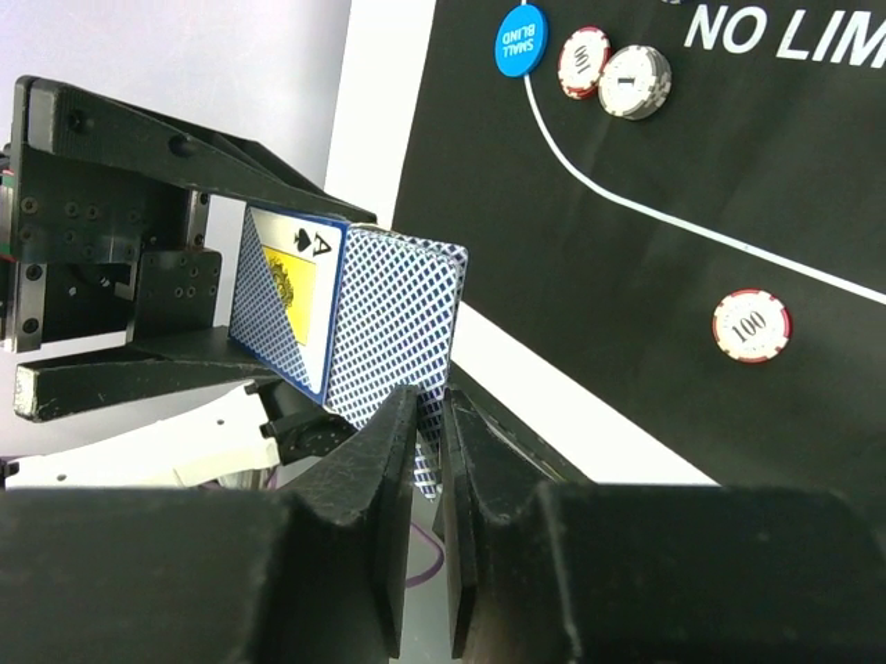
- What's the straight-line gap from fingertip to the blue disc, in cm? Just the number.
= 35.5
